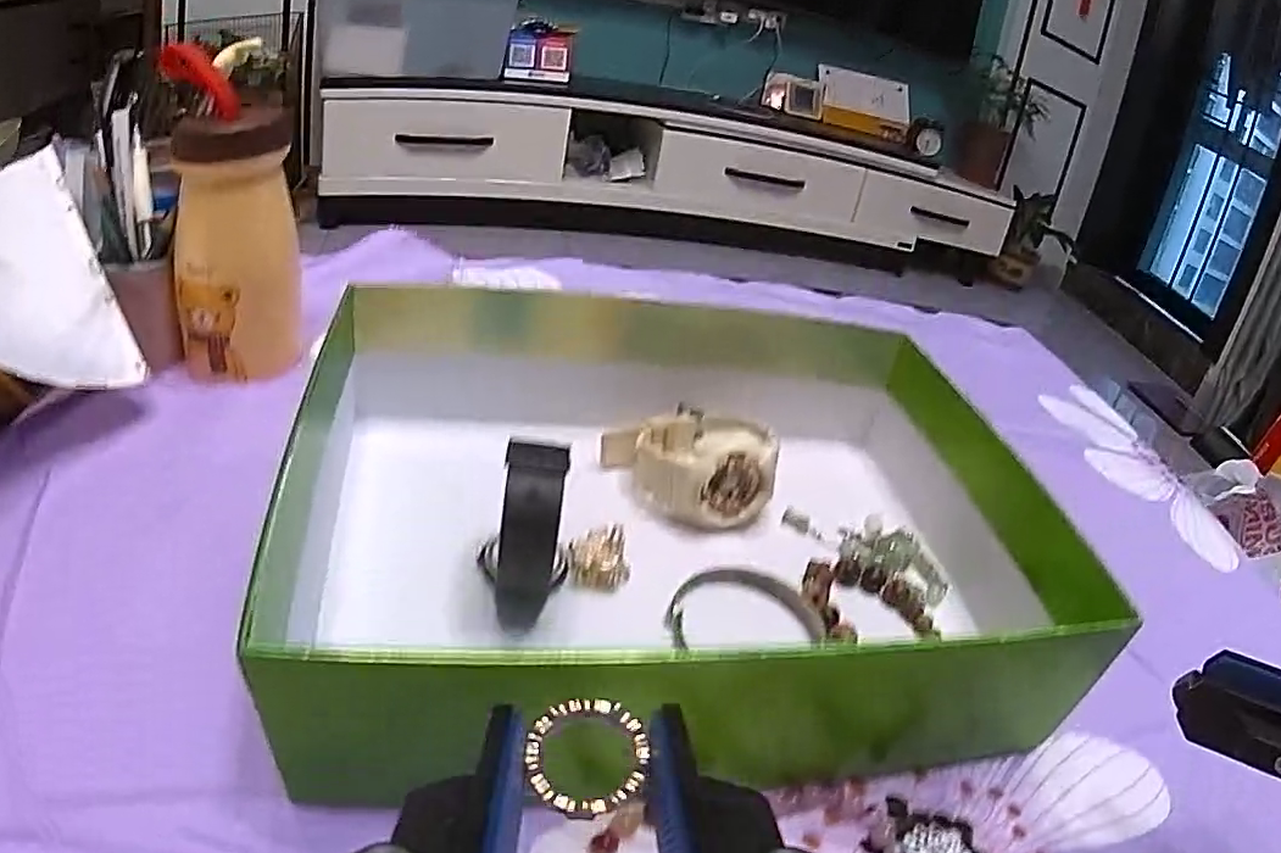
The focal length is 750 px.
Query: What is the distance between the cream watch at (701, 469) and the green-sided box at (362, 717), measured point to point? Report lengths in mm.
Result: ~179mm
Query: Which object has the greater depth, the cream watch or the green-sided box?
Result: the cream watch
Query: Looking at the picture, what's the actual width of the cream watch? Report lengths in mm.
Result: ~81mm
